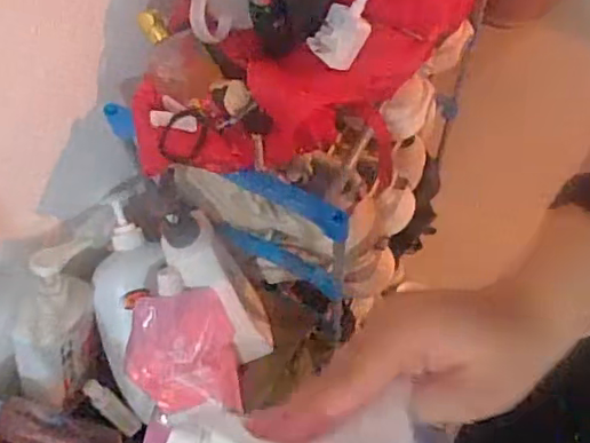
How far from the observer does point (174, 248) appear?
2.283ft

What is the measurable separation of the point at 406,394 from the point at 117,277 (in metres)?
0.524

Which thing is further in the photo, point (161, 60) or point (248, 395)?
point (248, 395)

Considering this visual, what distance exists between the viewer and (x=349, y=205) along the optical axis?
672mm

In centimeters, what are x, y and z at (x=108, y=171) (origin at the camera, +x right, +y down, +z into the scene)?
(-20.7, -5.6, 75.2)

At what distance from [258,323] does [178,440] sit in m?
0.538

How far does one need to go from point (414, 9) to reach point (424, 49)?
0.038 meters

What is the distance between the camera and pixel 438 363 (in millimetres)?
310

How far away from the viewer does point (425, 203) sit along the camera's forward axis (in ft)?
3.753

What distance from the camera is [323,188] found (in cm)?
66.2

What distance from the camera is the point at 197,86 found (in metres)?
0.641

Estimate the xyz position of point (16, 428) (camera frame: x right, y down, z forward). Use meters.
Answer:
(-0.286, 0.213, 0.705)

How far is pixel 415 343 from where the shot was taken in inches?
12.35

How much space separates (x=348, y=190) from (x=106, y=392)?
356 mm

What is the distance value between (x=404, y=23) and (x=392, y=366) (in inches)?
15.30

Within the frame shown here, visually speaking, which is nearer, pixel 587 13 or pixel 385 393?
pixel 385 393

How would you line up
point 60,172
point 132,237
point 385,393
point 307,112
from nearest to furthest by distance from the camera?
point 385,393 → point 307,112 → point 60,172 → point 132,237

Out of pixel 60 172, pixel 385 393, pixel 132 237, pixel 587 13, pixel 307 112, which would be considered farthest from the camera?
pixel 587 13

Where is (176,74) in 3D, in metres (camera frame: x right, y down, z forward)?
(-0.112, -0.138, 0.637)

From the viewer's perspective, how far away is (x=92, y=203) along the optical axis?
755mm

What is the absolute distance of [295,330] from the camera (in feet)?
2.888

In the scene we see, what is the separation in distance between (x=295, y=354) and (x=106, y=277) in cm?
25.7
